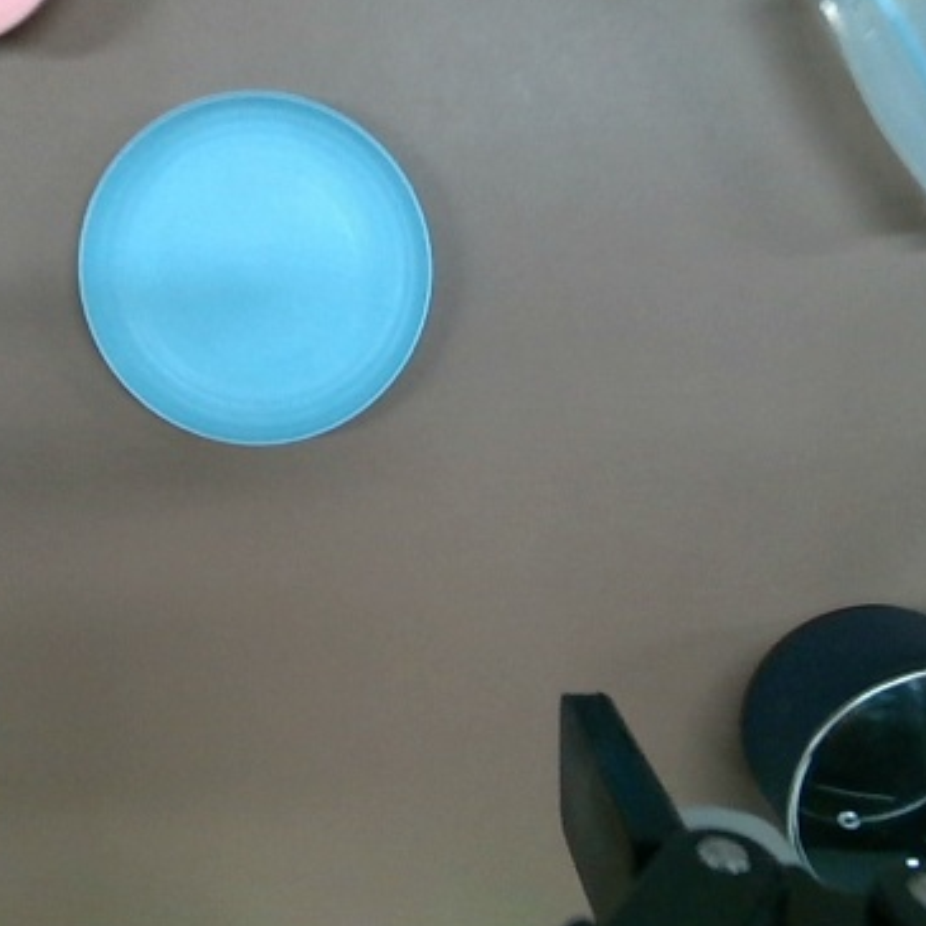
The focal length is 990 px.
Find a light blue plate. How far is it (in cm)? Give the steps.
Pixel: (257, 270)
Edges: (77, 268), (432, 268)
Apparent size = 432 − 77 = 355 px
True size ≈ 20.5 cm
Depth = focal length × true size ÷ apparent size = 990 × 20.5 ÷ 355 = 57.2 cm
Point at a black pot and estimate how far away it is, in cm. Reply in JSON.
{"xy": [901, 757], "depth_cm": 57.7}
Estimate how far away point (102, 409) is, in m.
0.593
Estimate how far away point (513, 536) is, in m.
0.604
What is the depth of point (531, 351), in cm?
58.1
